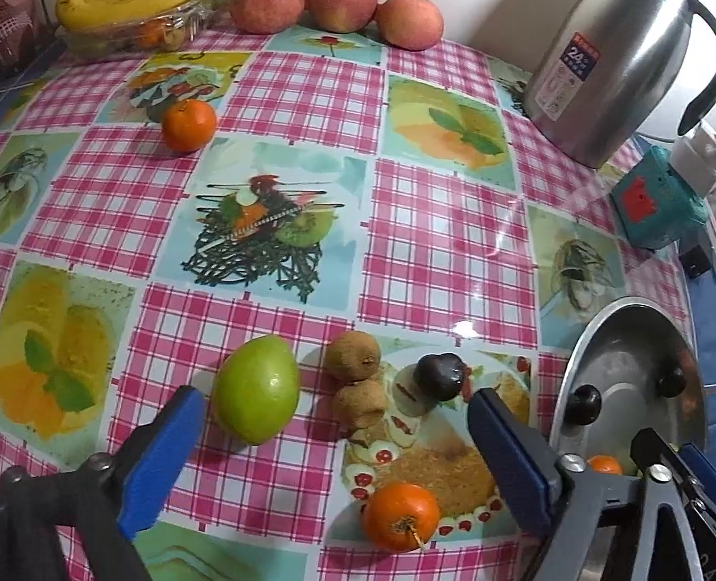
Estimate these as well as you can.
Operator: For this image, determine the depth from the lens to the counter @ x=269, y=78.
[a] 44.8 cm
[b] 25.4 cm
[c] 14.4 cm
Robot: b
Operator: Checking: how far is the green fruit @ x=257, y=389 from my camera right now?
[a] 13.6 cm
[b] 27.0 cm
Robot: a
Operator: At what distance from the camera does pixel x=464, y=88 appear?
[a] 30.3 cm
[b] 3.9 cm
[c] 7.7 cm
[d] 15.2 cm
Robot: a
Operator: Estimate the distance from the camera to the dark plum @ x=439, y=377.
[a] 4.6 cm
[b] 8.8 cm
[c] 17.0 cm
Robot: c
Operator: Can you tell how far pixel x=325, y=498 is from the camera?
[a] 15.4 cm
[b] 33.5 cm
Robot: a
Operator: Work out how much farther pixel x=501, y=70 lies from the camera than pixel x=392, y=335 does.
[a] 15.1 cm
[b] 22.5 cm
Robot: a
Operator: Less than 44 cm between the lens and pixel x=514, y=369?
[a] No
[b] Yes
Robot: b
